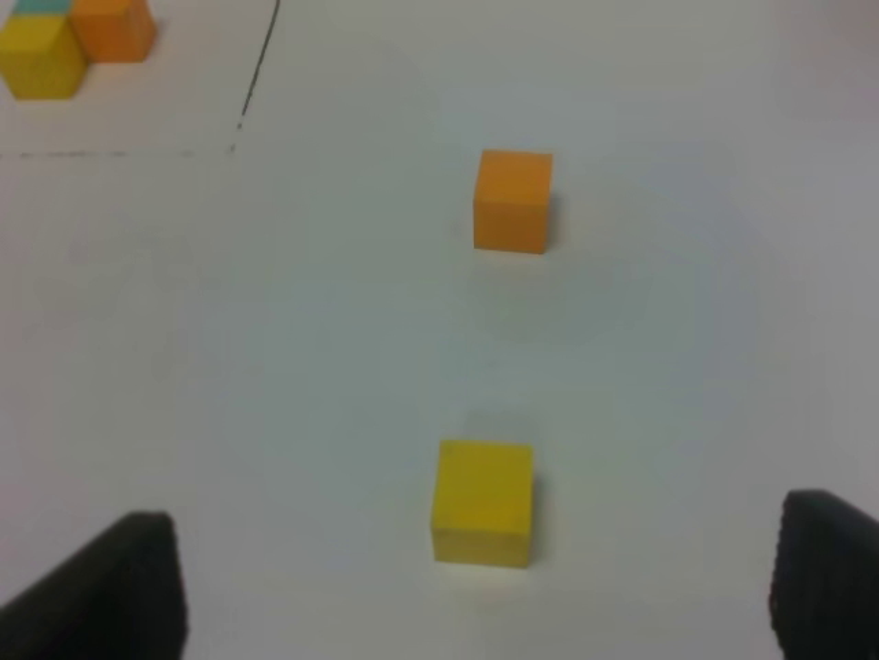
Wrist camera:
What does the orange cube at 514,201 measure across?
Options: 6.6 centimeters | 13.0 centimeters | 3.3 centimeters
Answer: 3.3 centimeters
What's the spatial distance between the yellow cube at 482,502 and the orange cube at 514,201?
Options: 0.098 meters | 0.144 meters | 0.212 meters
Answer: 0.144 meters
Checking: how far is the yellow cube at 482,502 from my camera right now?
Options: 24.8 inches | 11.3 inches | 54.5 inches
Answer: 11.3 inches
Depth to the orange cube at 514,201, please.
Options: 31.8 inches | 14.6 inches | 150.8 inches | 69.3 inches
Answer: 14.6 inches
